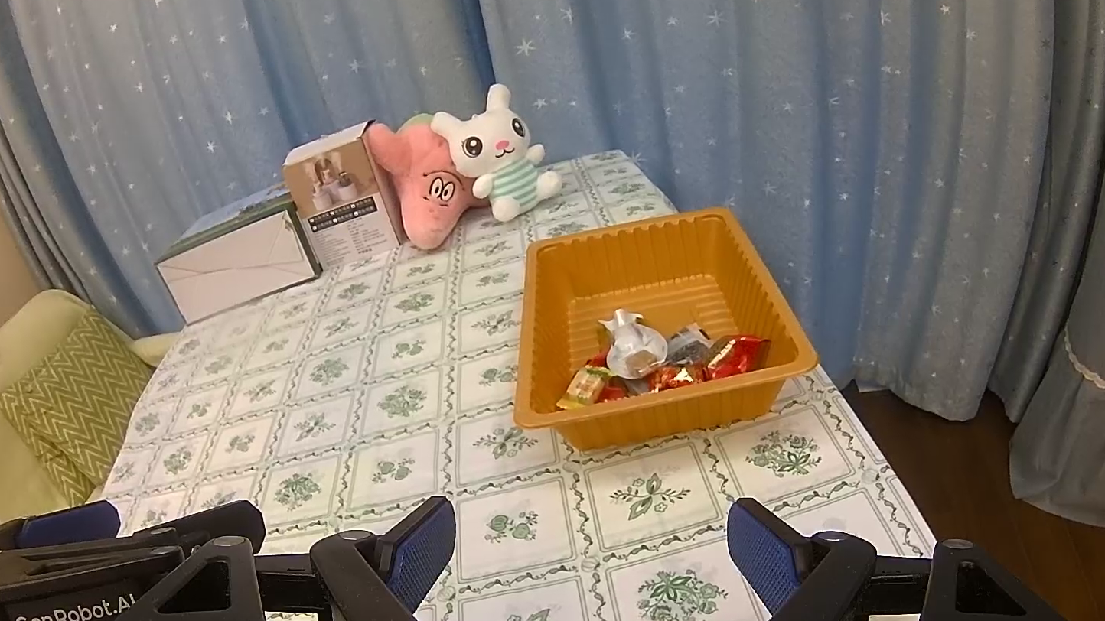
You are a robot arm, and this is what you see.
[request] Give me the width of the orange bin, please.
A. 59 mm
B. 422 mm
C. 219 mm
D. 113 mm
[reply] C. 219 mm
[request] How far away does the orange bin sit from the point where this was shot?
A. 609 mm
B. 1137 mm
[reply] A. 609 mm
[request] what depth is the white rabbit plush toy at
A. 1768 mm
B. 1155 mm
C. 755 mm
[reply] C. 755 mm
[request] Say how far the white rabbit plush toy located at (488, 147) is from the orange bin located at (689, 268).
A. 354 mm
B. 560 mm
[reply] A. 354 mm
